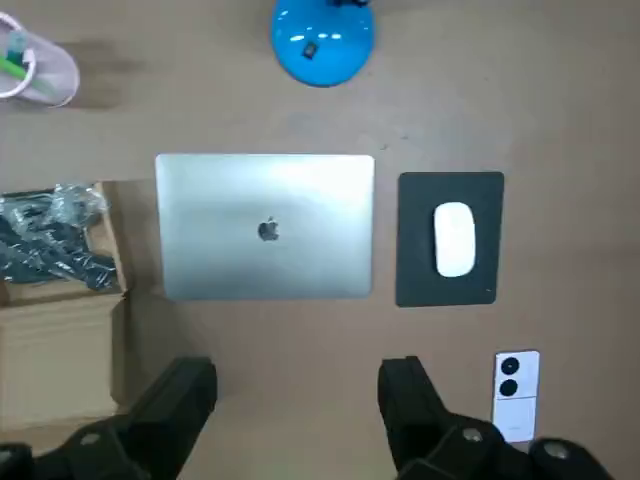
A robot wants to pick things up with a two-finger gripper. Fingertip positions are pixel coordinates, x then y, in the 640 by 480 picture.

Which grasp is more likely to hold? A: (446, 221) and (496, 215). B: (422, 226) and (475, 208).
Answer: B

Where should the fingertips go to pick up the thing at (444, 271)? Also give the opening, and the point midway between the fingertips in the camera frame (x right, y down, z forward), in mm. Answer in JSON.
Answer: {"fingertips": [[425, 250], [476, 230]], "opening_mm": 83, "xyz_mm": [194, -6, 585]}

